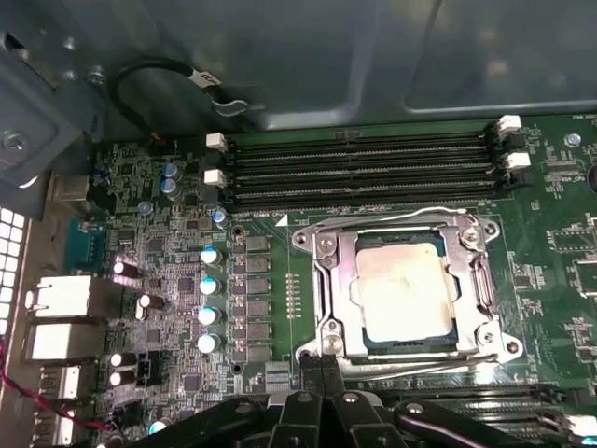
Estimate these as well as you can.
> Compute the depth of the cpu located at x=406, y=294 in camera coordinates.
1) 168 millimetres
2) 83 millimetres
1) 168 millimetres
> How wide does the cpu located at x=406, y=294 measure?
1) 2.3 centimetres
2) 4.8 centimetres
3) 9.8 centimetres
2) 4.8 centimetres
